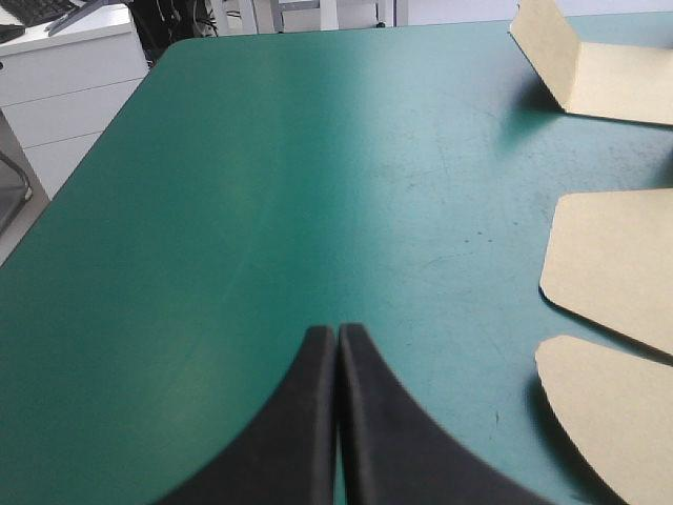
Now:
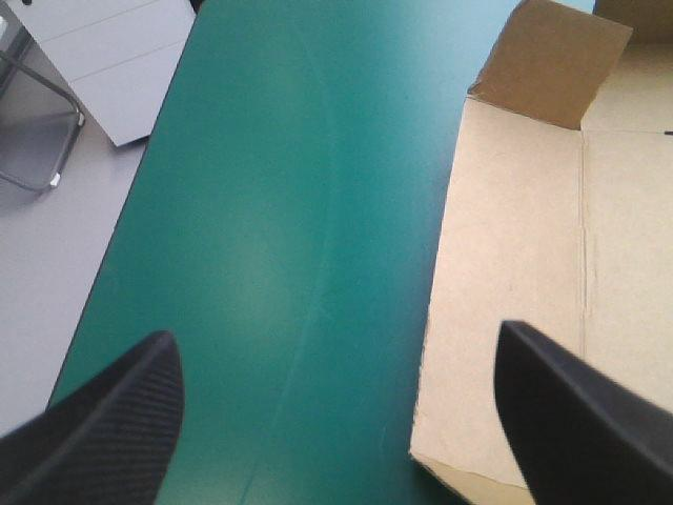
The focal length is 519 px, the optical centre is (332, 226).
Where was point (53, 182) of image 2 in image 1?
out of view
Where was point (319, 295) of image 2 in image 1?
[251, 245]
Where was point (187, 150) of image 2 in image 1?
[138, 140]
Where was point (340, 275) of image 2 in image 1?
[273, 230]
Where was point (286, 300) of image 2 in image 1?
[218, 249]
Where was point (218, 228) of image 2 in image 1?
[158, 196]
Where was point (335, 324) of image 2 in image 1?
[265, 267]
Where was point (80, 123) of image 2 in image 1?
[26, 197]
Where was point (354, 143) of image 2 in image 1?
[298, 139]
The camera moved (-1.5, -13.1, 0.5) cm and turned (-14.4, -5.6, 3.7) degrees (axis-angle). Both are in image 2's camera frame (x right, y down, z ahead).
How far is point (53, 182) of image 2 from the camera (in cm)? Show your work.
In image 1: out of view, so can't triangulate
Depth ~ 159.4 cm
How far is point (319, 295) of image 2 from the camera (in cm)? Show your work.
In image 1: (251, 245)
Lens distortion: small
Corrected for the turn = (251, 245) rotated by (14.4, 5.6, -3.7) degrees = (299, 117)
Parallax in y = 117 - 295 = -178 px
Pixels from centre = 117 - 226 = -109 px
Depth = (focal length * move down - pixels from centre * move ahead) / parallax = (519 * (-13.1) - (-109) * 0.5) / (-178) = (-6798.9 - (-54.5)) / (-178) = -6744.4 / (-178) = 37.9 cm
